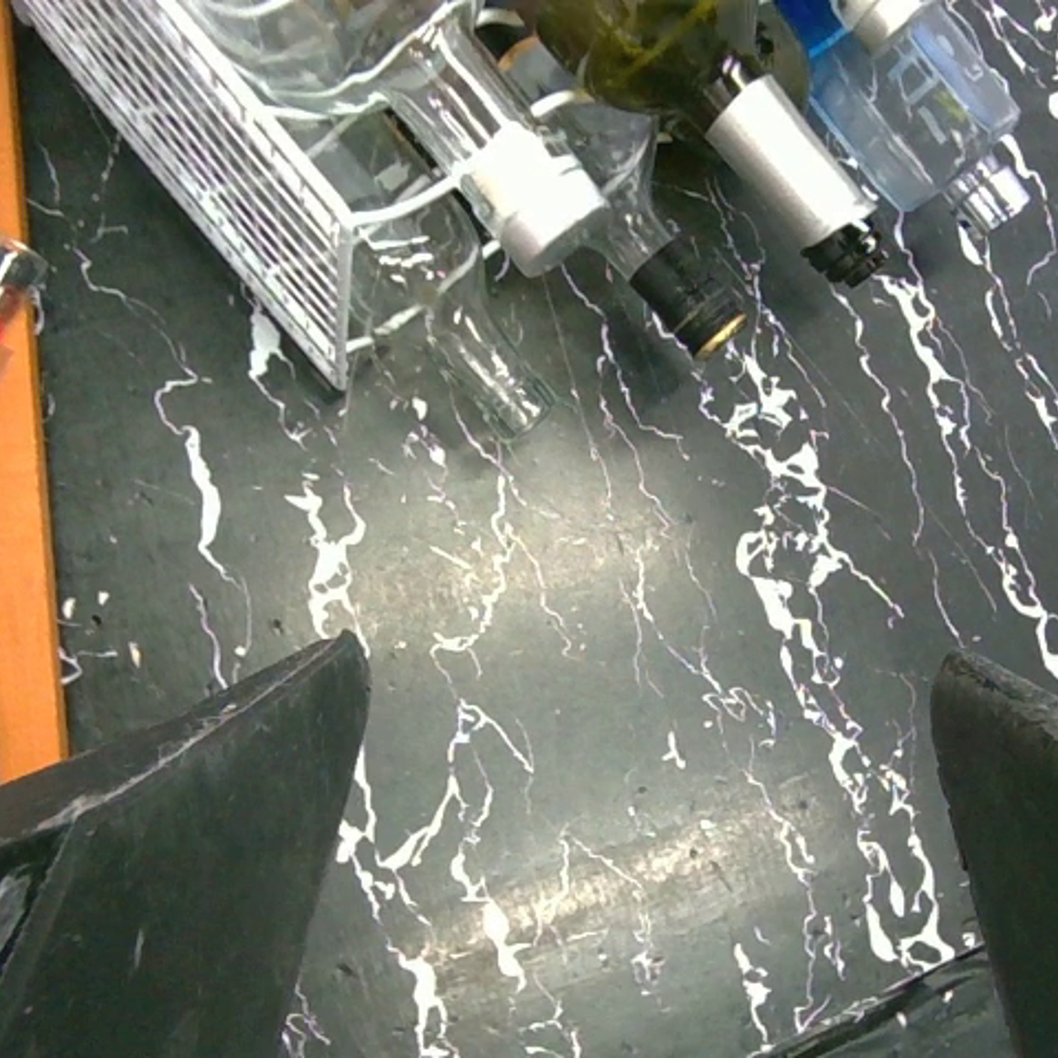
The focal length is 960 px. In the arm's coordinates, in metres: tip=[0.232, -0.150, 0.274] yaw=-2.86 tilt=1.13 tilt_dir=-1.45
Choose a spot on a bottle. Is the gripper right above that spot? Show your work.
Bottle: pixel (644, 49)
Where the gripper would land: (439, 715)
Error right in the image ≈ 0.035 m
Error up in the image ≈ 0.205 m
Image right, in the arm's axes = (cos(yaw), sin(yaw)) = (cos(-2.86), sin(-2.86)) = (-0.961, -0.278)
Image up, in the arm's axes = (-sin(yaw), cos(yaw)) = (0.278, -0.961)
Move = error right × image right + error up × image up = 0.035 × (-0.961, -0.278) + 0.205 × (0.278, -0.961) = (0.023, -0.207) m
Goal = tip + move = (0.232, -0.150) + (0.023, -0.207) = (0.255, -0.357) m
Length of the move = √(0.023² + (-0.207)²) = 0.208 m
Lined up (within 0.02 m)? 0.208 ≥ 0.02, so no
